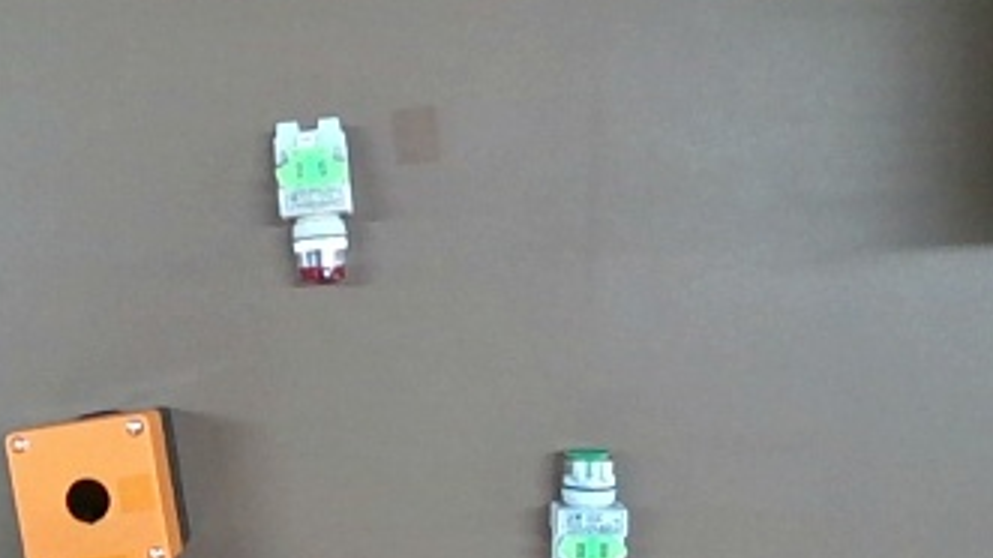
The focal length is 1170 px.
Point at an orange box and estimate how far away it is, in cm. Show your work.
Location: (94, 478)
Edge pixels: (15, 509), (178, 484)
Span in pixels = sqrt((178 - 15)^2 + (509 - 484)^2) = 165 px
Actual span: about 8.0 cm
Distance = focal length * actual span / span in pixels = 1170 * 8.0 / 165 = 56.7 cm
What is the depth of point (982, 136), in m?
0.620
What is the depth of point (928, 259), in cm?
62.4
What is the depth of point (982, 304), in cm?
62.6
